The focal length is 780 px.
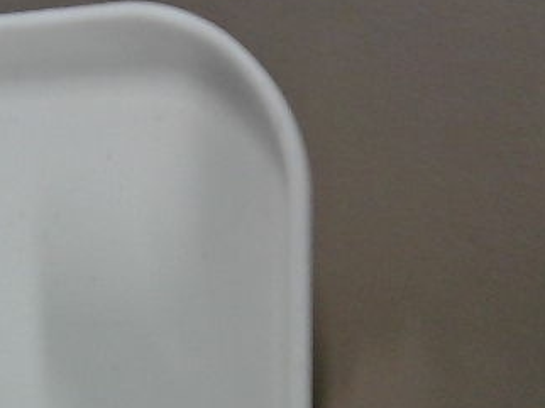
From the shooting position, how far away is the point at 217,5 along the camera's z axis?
0.767 ft

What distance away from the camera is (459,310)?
0.709ft

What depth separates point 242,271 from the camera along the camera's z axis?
0.516 ft

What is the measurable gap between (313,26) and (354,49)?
0.54 inches

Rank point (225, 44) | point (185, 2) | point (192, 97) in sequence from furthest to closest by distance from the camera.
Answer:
point (185, 2) > point (225, 44) > point (192, 97)

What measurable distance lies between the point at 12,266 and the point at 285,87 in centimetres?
9.8

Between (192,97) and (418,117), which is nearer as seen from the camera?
(192,97)

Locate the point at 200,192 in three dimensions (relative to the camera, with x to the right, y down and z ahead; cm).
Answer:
(-1.5, -0.2, 16.0)

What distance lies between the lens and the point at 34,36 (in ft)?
0.541

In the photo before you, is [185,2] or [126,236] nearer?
[126,236]

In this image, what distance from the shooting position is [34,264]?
0.166 m

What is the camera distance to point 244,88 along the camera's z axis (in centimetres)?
16.5

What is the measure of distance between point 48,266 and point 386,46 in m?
0.111

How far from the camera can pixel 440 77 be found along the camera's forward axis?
8.43 inches

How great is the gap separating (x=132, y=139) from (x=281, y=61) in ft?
0.255

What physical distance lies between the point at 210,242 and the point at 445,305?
0.086 m

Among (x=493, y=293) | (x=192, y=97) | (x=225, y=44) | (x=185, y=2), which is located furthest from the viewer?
(x=185, y=2)

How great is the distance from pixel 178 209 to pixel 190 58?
0.031 meters

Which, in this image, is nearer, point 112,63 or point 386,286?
point 112,63

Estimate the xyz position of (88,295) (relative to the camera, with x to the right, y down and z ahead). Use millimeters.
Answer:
(-39, 19, 164)

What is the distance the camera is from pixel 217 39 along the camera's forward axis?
0.180 metres

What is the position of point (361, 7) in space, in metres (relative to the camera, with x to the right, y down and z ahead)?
(0.024, -0.054, 0.220)

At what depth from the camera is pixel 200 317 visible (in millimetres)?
159
